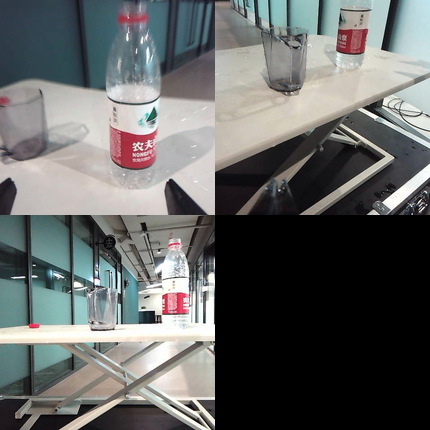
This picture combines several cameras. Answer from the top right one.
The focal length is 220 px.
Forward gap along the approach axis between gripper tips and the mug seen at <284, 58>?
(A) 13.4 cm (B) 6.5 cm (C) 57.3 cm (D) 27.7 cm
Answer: (D)
